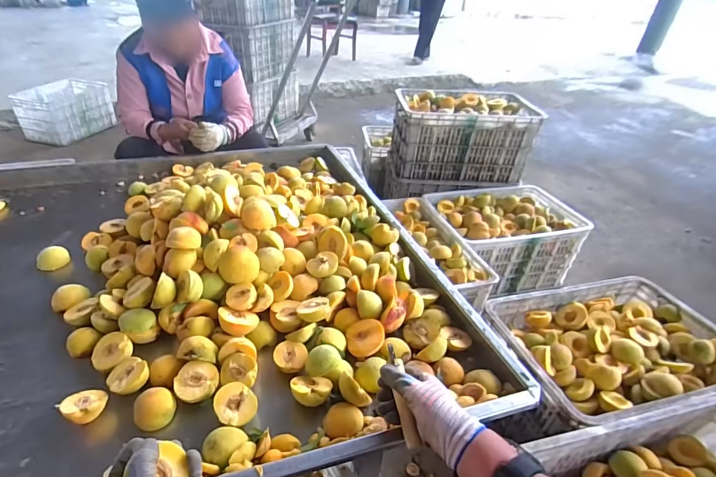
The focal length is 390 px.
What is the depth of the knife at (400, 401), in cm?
52.2
